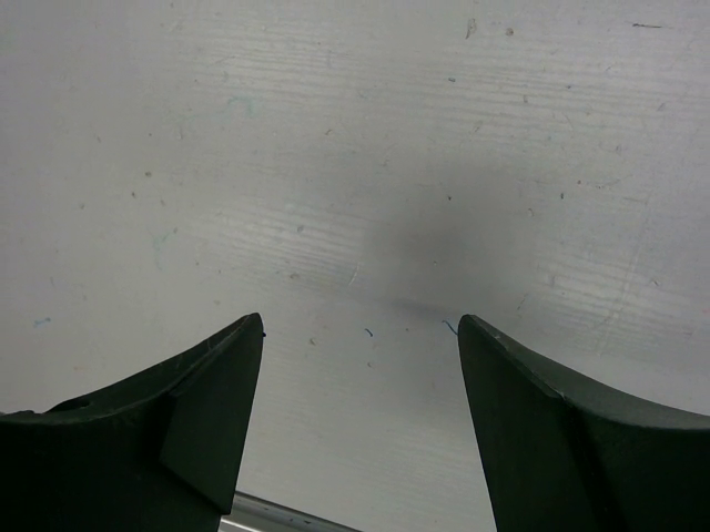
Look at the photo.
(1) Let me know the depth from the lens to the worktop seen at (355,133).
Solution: 193 millimeters
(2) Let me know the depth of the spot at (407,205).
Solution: 196 millimeters
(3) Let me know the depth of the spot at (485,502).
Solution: 228 millimeters
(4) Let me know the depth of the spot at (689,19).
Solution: 153 millimeters
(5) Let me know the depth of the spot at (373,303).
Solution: 213 millimeters
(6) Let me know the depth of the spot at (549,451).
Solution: 78 millimeters
